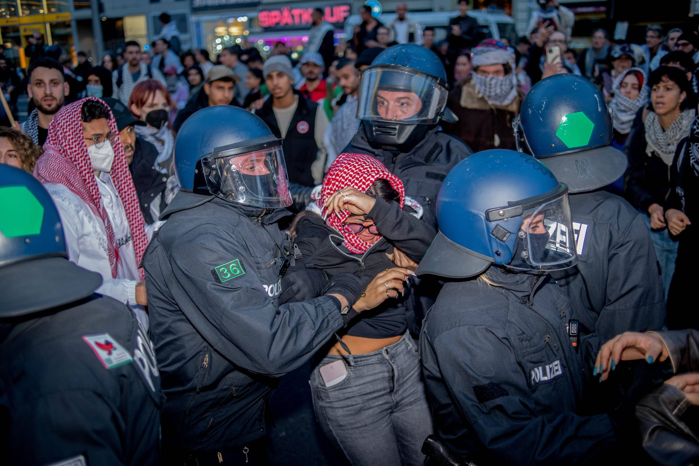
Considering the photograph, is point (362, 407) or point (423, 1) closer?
point (362, 407)

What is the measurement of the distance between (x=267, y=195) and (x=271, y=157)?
174 mm

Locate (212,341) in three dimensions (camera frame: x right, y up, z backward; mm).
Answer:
(-517, -409, -1919)

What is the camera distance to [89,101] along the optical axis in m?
3.56

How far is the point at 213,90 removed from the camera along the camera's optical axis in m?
5.68

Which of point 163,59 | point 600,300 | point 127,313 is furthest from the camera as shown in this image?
point 163,59

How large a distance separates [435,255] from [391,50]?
1.79m

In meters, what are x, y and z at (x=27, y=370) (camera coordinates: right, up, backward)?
(-0.74, -0.32, -1.18)

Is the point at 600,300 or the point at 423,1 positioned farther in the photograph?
the point at 423,1

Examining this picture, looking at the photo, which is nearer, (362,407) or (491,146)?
(362,407)

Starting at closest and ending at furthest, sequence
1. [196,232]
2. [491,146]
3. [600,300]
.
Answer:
[196,232]
[600,300]
[491,146]

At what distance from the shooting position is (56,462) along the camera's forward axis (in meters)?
1.12

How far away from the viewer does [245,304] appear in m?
1.83

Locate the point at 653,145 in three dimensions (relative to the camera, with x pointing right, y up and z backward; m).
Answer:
(2.67, 0.77, -4.47)

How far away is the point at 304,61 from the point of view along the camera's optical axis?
7.90 meters

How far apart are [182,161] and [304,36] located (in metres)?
20.7

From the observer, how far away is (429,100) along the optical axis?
3232 mm

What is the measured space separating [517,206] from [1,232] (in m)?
1.58

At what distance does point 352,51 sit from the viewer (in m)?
9.28

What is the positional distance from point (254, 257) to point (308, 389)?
234 centimetres

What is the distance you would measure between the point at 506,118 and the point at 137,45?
8.26 m

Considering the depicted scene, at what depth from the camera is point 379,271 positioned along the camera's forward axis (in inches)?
96.7

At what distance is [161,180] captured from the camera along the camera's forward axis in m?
4.14
